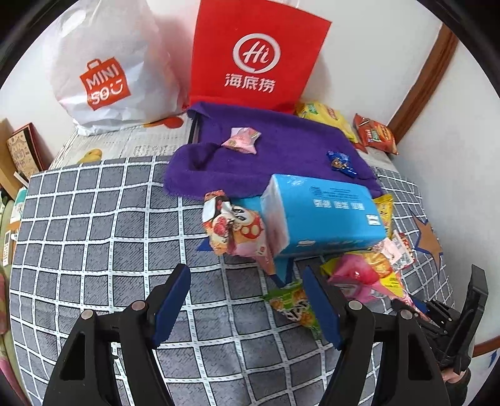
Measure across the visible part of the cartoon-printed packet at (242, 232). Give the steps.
Real size ~ 5.4 cm
Endpoints: (209, 241), (265, 227)
Apparent size = sqrt((265 - 209)**2 + (241 - 227)**2) = 58 px
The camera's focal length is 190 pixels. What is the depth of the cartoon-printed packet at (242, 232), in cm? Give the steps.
Distance from the camera = focal length * real size / apparent size = 190 * 5.4 / 58 = 17.7 cm
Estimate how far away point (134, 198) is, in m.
0.214
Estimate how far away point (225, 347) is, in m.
0.150
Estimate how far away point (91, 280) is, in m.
0.151
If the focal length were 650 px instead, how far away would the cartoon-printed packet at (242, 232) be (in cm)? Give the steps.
Distance from the camera = focal length * real size / apparent size = 650 * 5.4 / 58 = 60.5 cm
